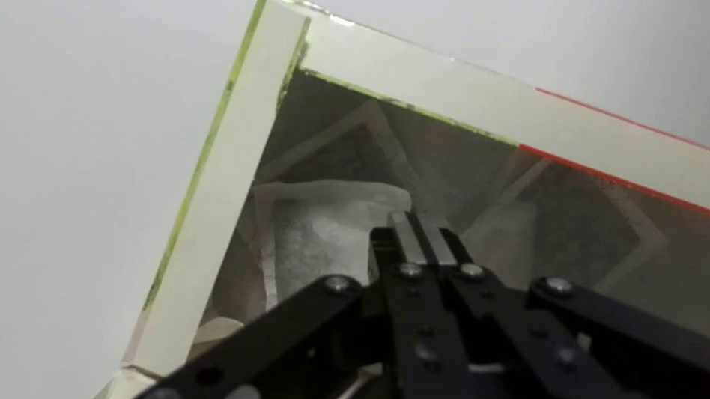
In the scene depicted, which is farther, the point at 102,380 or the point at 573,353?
the point at 102,380

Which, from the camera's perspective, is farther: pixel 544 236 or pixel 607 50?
pixel 607 50

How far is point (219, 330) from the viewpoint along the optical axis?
0.197 meters

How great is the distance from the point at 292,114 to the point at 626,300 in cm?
16.3

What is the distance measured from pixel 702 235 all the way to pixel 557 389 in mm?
189

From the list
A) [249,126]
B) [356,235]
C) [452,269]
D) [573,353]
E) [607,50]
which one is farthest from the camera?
[607,50]

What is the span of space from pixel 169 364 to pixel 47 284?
169 mm

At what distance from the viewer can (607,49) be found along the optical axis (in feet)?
0.964

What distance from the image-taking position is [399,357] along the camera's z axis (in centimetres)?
9.5

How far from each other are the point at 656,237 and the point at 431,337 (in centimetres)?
18.0

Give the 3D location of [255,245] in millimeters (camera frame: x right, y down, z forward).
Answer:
(-42, 20, 229)

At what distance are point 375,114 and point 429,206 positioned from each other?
1.70 inches

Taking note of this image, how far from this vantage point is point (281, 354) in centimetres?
9.8

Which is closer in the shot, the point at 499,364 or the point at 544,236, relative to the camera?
the point at 499,364

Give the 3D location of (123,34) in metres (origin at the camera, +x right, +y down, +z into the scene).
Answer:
(-0.125, -0.089, 0.286)

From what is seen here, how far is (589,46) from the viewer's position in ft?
0.963

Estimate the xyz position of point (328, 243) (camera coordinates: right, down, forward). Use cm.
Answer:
(-1.1, 1.8, 22.4)

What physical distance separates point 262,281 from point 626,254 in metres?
0.154

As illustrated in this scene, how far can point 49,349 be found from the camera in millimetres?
303

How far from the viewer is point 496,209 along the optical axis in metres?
0.232

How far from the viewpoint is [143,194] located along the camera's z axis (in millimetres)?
295

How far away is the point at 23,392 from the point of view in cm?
30.5

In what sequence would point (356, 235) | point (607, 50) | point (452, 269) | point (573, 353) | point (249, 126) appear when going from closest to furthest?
point (573, 353), point (452, 269), point (249, 126), point (356, 235), point (607, 50)
